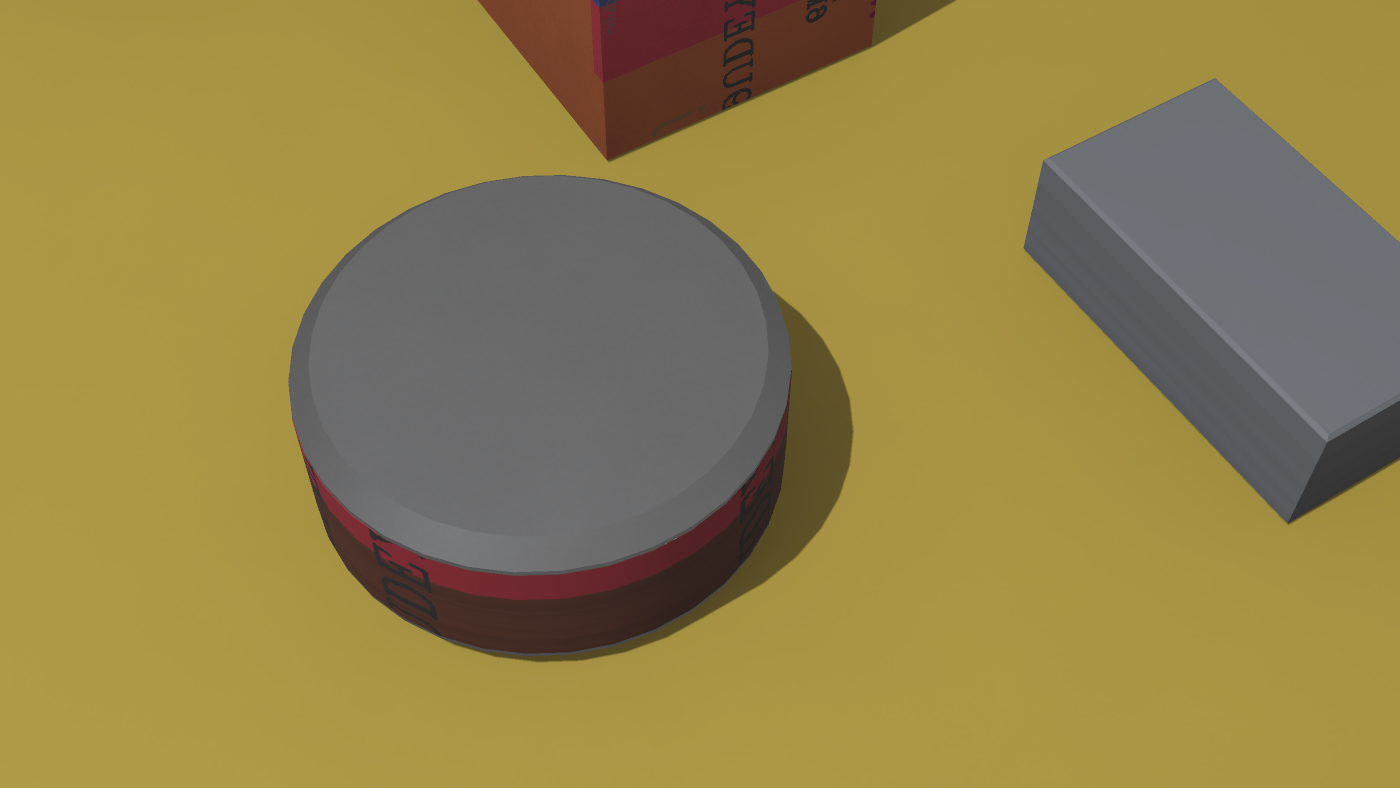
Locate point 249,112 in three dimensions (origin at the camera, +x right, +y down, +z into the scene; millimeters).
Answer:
(-96, -60, 389)

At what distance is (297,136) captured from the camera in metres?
0.39

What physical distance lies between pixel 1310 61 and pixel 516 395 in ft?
0.67

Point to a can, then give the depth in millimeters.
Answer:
(543, 412), 299 millimeters

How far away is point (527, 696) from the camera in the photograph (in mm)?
307

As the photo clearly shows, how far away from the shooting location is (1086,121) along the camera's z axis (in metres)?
0.39

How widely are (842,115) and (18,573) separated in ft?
0.62

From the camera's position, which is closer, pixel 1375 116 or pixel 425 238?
pixel 425 238

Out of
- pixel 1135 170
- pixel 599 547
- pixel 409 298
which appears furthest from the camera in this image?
pixel 1135 170

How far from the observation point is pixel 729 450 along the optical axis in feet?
0.97

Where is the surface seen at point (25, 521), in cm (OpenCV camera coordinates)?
(-12.0, 2.3, 32.7)

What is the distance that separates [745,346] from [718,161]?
0.277 ft

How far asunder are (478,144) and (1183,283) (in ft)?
0.49

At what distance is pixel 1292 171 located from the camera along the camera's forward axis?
34.4 centimetres

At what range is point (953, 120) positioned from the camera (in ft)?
1.28

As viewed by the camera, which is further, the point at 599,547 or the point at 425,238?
the point at 425,238

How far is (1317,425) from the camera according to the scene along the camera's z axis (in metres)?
0.31

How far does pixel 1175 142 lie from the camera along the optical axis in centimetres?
34.8
